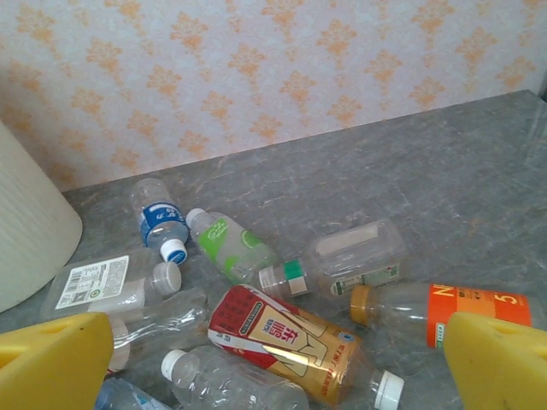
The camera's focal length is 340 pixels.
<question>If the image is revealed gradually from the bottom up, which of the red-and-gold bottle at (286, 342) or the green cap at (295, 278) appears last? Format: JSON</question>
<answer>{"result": "the green cap"}</answer>
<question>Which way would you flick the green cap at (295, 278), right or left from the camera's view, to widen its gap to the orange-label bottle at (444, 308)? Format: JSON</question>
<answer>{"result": "left"}</answer>
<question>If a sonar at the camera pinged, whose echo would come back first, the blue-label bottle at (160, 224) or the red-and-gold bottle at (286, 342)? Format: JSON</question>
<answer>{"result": "the red-and-gold bottle"}</answer>
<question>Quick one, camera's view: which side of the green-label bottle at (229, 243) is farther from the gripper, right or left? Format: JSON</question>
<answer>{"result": "left"}</answer>
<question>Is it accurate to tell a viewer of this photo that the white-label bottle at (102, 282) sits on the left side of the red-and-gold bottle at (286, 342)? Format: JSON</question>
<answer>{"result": "yes"}</answer>
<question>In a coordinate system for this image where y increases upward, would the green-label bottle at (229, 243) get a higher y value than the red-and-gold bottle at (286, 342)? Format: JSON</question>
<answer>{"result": "yes"}</answer>
